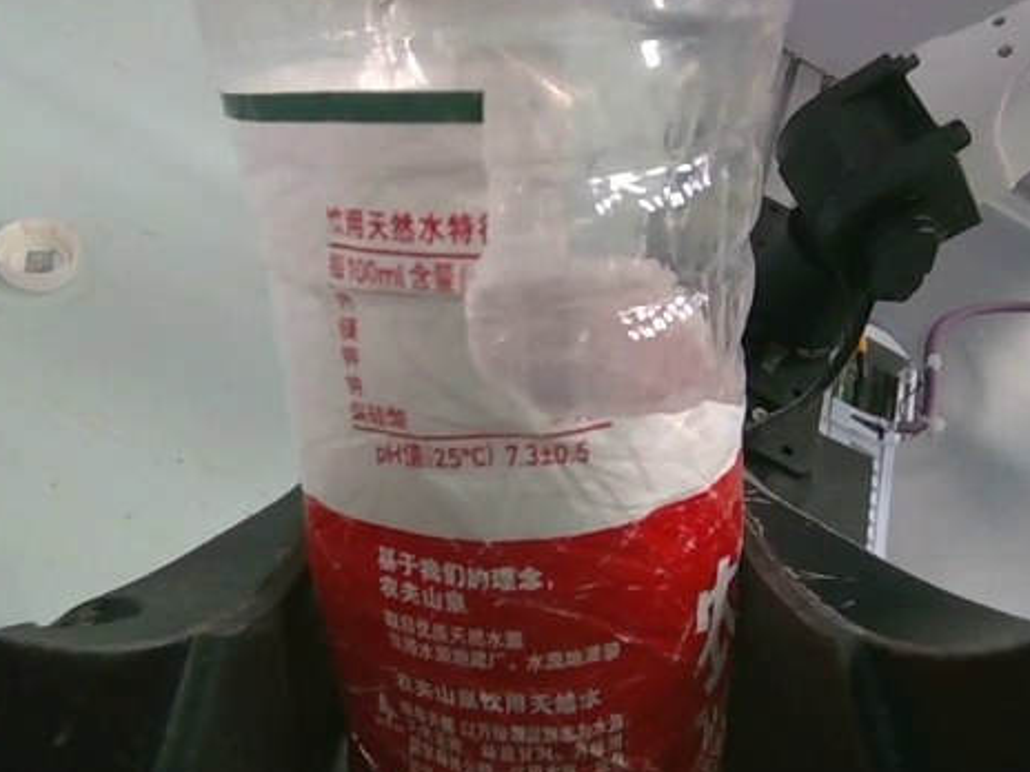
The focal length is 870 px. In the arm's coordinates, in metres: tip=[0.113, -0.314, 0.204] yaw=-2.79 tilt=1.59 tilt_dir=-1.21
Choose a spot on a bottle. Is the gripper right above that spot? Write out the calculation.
Bottle: pixel (491, 29)
Where the gripper would land: (349, 759)
Offset right in the image ≈ -0.033 m (as if seen from straight overhead; perspective puts the point's pixel right of the landing spot)
Offset up in the image ≈ -0.025 m (as if seen from straight overhead; perspective puts the point's pixel above the landing spot)
Image right, in the arm's axes = (cos(yaw), sin(yaw)) = (cos(-2.79), sin(-2.79)) = (-0.939, -0.344)
Image up, in the arm's axes = (-sin(yaw), cos(yaw)) = (0.344, -0.939)
Move = offset right × image right + offset up × image up = -0.033 × (-0.939, -0.344) + (-0.025) × (0.344, -0.939) = (0.022, 0.035) m
Target = tip + move = (0.113, -0.314) + (0.022, 0.035) = (0.135, -0.279) m
Length of the move = √(0.022² + 0.035²) = 0.041 m
Lined up (within 0.02 m)? 0.041 ≥ 0.02, so no
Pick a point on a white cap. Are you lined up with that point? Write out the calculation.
White cap: pixel (34, 251)
Where the gripper would land: (349, 759)
Offset right in the image ≈ -0.158 m
Offset up in the image ≈ 0.180 m
Image right, in the arm's axes = (cos(yaw), sin(yaw)) = (cos(-2.79), sin(-2.79)) = (-0.939, -0.344)
Image up, in the arm's axes = (-sin(yaw), cos(yaw)) = (0.344, -0.939)
Move = offset right × image right + offset up × image up = -0.158 × (-0.939, -0.344) + 0.180 × (0.344, -0.939) = (0.210, -0.115) m
Target = tip + move = (0.113, -0.314) + (0.210, -0.115) = (0.323, -0.429) m
Length of the move = √(0.210² + (-0.115)²) = 0.239 m
Lined up (within 0.02 m)? 0.239 ≥ 0.02, so no
